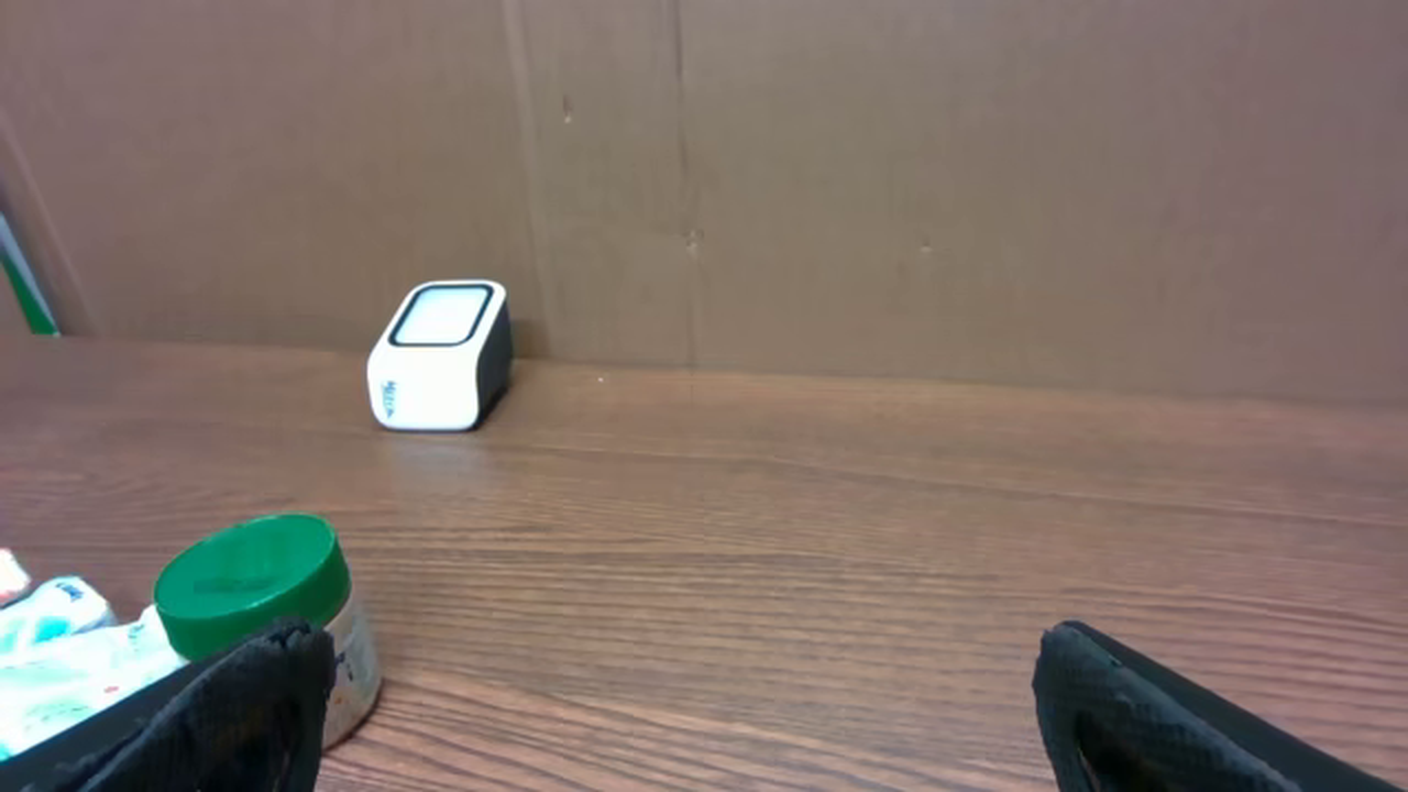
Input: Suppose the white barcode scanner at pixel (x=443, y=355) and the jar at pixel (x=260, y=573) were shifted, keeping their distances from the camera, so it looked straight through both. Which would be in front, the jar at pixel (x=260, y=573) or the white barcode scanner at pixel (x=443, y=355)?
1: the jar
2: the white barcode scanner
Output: 1: the jar
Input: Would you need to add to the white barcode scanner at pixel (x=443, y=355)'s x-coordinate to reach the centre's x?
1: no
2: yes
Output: 2: yes
